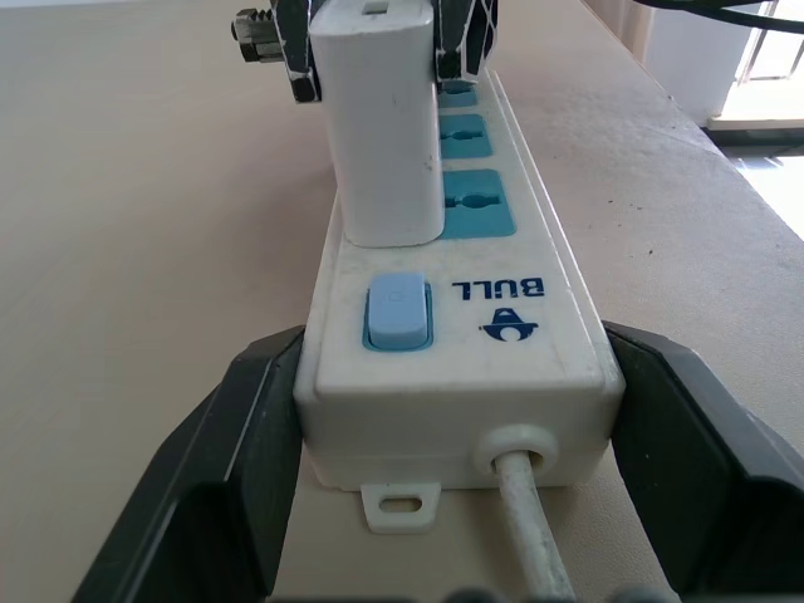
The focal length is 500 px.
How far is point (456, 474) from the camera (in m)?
0.097
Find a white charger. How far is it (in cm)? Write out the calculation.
Position in the image: (378, 118)
Opposite edges: (327, 125), (437, 119)
Span in pixels = sqrt((437 - 327)^2 + (125 - 119)^2) = 110 px
Actual span: about 2.2 cm
Depth = focal length * actual span / span in pixels = 500 * 2.2 / 110 = 10.0 cm
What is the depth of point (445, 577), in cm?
9.1
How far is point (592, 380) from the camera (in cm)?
8.2
